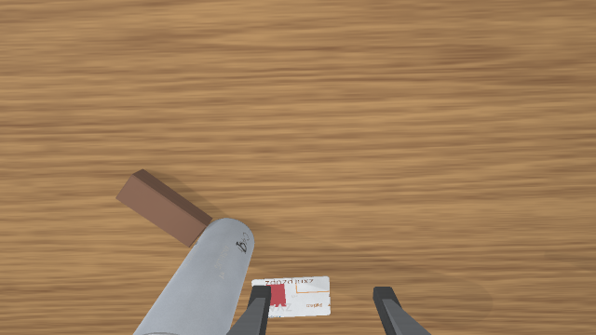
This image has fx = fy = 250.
The can at pixel <204, 284> — depth (centimeters)? Digits only. -> 16.7
What's the depth to the block at pixel <164, 207> (centimeters)? Digits only. -> 23.2
what is distance between the block at pixel <164, 207> and the can at pixel <204, 284>
Answer in centimeters. Digits only. -> 9.8
Depth reading at the card at pixel <298, 296> (centimeters)? Digits only. -> 28.3
Estimate how far from the lens the spot at <372, 3> is. Answer in centimeters. Digits only. -> 20.0
between the spot at <251, 74> and the spot at <371, 206> which is further from camera -> spot at <371, 206>
